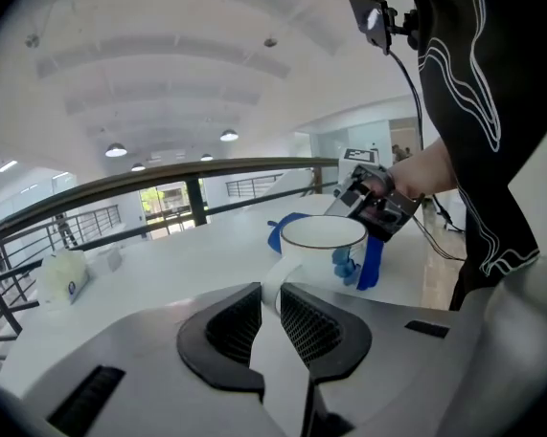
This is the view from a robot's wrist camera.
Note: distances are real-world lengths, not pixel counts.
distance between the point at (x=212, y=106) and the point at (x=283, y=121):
2.34 m
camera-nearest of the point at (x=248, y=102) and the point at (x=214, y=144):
the point at (x=248, y=102)
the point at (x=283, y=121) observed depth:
3.67 m
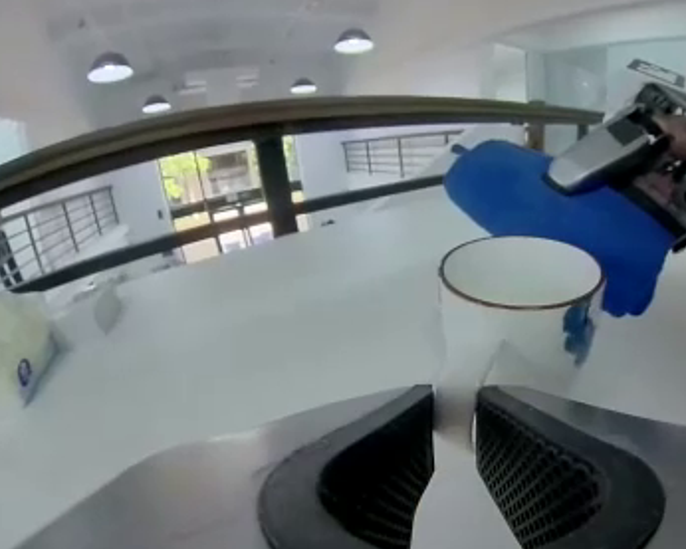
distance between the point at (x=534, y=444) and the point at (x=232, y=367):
0.26 m
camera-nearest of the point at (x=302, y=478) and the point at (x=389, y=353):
the point at (x=302, y=478)
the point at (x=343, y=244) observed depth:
0.51 m
